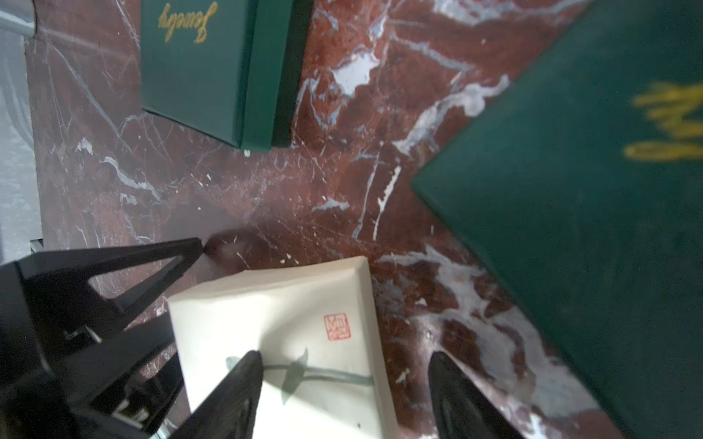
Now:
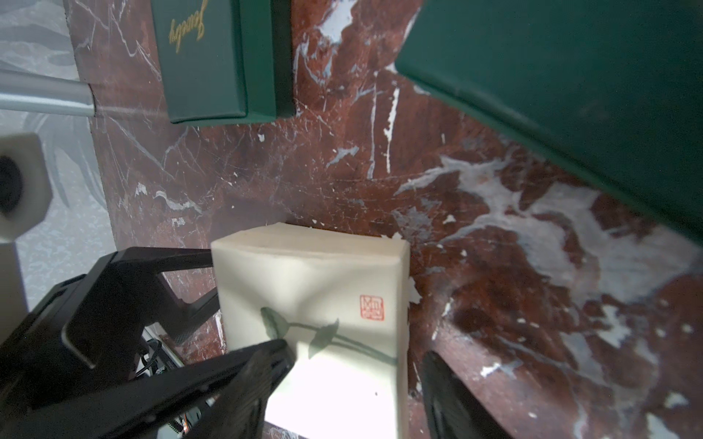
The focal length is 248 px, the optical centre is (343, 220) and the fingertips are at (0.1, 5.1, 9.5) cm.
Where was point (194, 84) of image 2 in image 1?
[181, 86]
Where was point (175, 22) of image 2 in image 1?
[170, 8]
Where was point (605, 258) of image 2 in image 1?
[541, 378]
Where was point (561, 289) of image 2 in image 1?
[501, 391]
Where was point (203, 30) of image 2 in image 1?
[204, 36]
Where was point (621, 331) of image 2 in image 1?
[540, 437]
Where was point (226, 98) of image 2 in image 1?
[221, 120]
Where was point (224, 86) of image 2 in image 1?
[221, 106]
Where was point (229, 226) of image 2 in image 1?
[191, 227]
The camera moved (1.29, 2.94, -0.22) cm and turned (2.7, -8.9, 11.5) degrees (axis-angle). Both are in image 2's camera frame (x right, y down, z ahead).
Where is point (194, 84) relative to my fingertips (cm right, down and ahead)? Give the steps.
In image 1: (181, 86)
Lens distortion: small
With the camera's turn undone = (181, 86) rotated by (-2.7, 8.9, -11.5) degrees = (214, 139)
Disparity in y = 139 - 84 = 55 px
Pixels from centre = 139 - 220 = -81 px
Depth = (focal length * move down - pixels from centre * move ahead) / disparity = (248 * 2.94 - (-81) * (-0.22)) / 55 = (729.12 - 17.82) / 55 = 711.3 / 55 = 12.9 cm
Right of the camera: about -7.8 cm
Down from the camera: about -6.6 cm
Offset = (right, down, depth) - fingertips = (-7.8, -6.6, 12.9) - (0.1, 5.1, 9.5) = (-7.9, -11.7, 3.4) cm
Would the fingertips close on that exact spot? no
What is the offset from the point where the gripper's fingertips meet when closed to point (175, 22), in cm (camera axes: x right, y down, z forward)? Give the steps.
In image 1: (170, 8)
Lens distortion: small
With the camera's turn undone = (170, 8) rotated by (-2.7, 8.9, -11.5) degrees = (195, 76)
Disparity in y = 76 - 22 = 54 px
Pixels from centre = 76 - 220 = -144 px
Depth = (focal length * move down - pixels from centre * move ahead) / disparity = (248 * 2.94 - (-144) * (-0.22)) / 54 = (729.12 - 31.68) / 54 = 697.44 / 54 = 12.9 cm
Right of the camera: about -8.8 cm
Down from the camera: about -9.7 cm
Offset = (right, down, depth) - fingertips = (-8.8, -9.7, 12.9) - (0.1, 5.1, 9.5) = (-8.9, -14.8, 3.4) cm
Would the fingertips close on that exact spot? no
